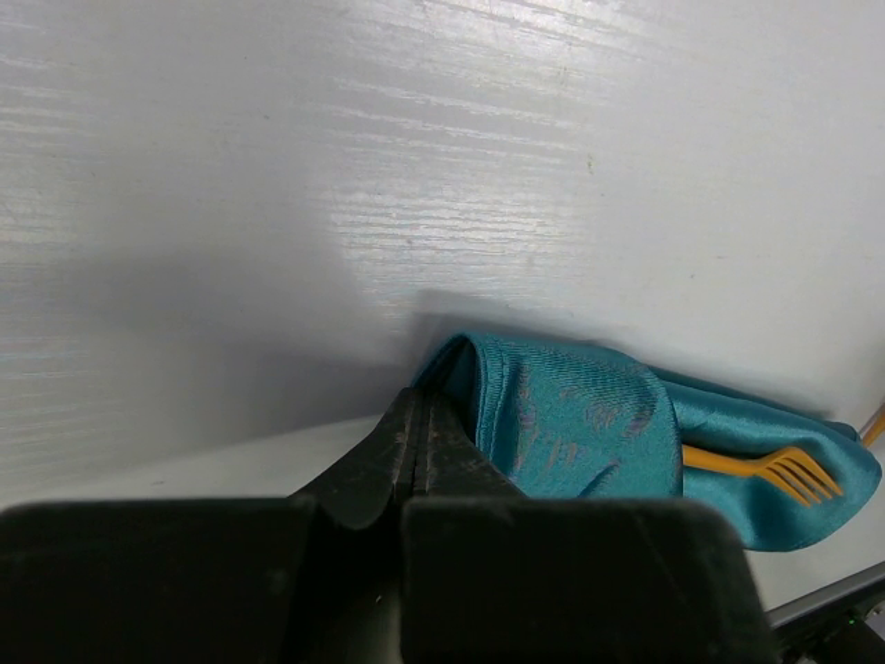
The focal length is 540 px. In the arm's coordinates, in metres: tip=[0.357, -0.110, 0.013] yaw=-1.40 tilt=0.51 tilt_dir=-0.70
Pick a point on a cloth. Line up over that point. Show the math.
Cloth: at (575, 421)
Spot straight below the gripper: (421, 393)
Offset right in the picture ≈ 0.039 m
Offset up in the picture ≈ -0.009 m
Picture right, in the arm's axes = (cos(yaw), sin(yaw)) = (cos(-1.40), sin(-1.40)) = (0.170, -0.985)
Picture up, in the arm's axes = (-sin(yaw), cos(yaw)) = (0.985, 0.170)
Move = offset right × picture right + offset up × picture up = 0.039 × (0.170, -0.985) + (-0.009) × (0.985, 0.170) = (-0.002, -0.040) m
Goal = tip + move = (0.357, -0.110) + (-0.002, -0.040) = (0.355, -0.150) m
Distance to move = √((-0.002)² + (-0.040)²) = 0.040 m
Lined up before moving (within 0.02 m)? 0.040 ≥ 0.02, so no
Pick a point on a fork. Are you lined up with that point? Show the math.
Fork: at (791, 469)
Spot straight below the gripper: (421, 393)
Offset right in the picture ≈ 0.149 m
Offset up in the picture ≈ -0.069 m
Picture right, in the arm's axes = (cos(yaw), sin(yaw)) = (cos(-1.40), sin(-1.40)) = (0.170, -0.985)
Picture up, in the arm's axes = (-sin(yaw), cos(yaw)) = (0.985, 0.170)
Move = offset right × picture right + offset up × picture up = 0.149 × (0.170, -0.985) + (-0.069) × (0.985, 0.170) = (-0.043, -0.158) m
Goal = tip + move = (0.357, -0.110) + (-0.043, -0.158) = (0.314, -0.268) m
Distance to move = √((-0.043)² + (-0.158)²) = 0.164 m
Lined up (within 0.02 m)? 0.164 ≥ 0.02, so no
